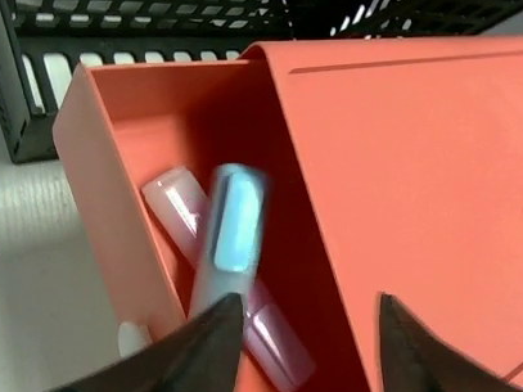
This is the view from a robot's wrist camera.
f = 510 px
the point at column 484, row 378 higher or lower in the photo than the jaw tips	Lower.
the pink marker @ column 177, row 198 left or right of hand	Left.
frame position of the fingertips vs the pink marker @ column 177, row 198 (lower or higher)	Lower.
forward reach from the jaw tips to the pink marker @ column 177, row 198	7.2 centimeters.
